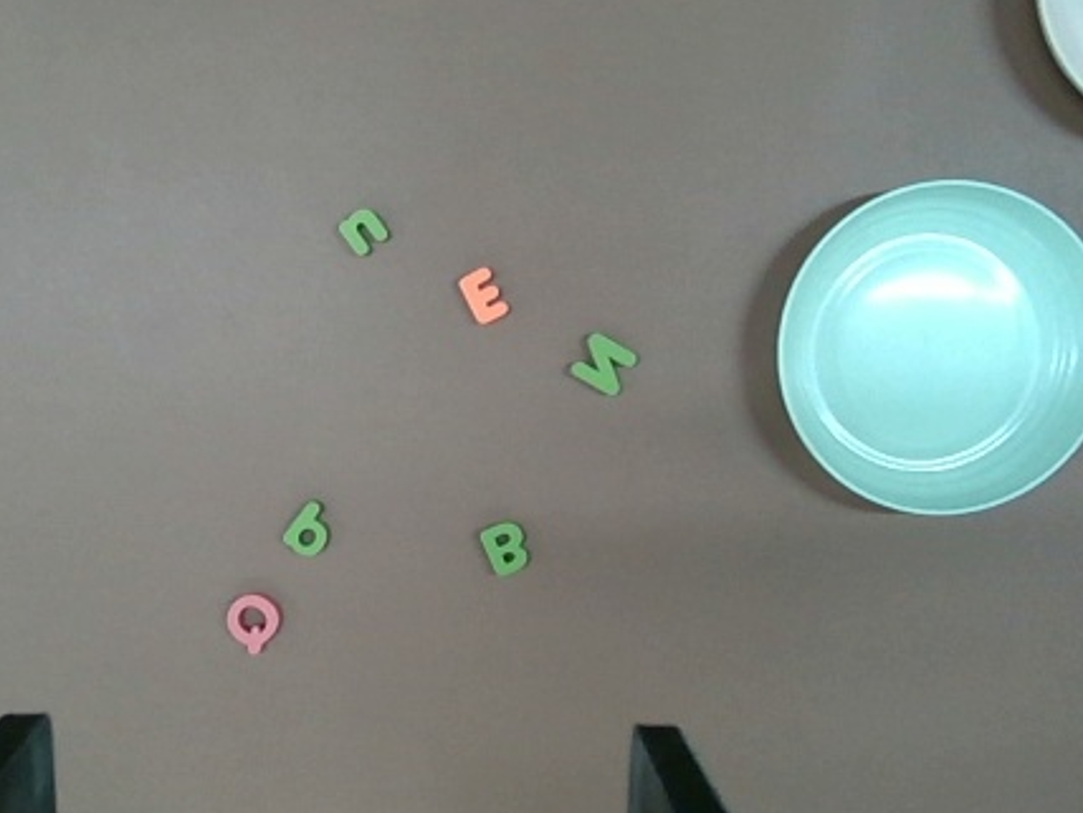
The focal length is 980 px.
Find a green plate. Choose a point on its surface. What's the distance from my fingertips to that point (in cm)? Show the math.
Where the fingertips would meet: pixel (343, 771), depth: about 16.4 cm
Green plate: pixel (952, 345), depth: about 59.9 cm
Forward = object depth - fingertip depth = 59.9 - 16.4 = 43.5 cm
Right of the fingertips: about 34.7 cm
Down from the fingertips: about -9.6 cm
Total distance = sqrt(forward^2 + right^2 + down^2) = sqrt(43.5^2 + 34.7^2 + (-9.6)^2) = 56.5 cm
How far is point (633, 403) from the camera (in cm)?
61.3
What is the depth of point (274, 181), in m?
0.61
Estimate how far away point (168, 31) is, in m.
0.60
